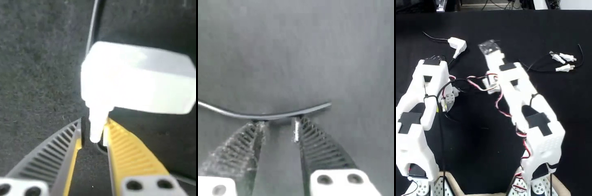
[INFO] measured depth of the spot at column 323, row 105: 13.1 cm
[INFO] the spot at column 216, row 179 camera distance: 7.0 cm
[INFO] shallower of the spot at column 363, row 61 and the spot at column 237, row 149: the spot at column 237, row 149
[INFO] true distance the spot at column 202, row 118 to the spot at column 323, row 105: 8.6 cm
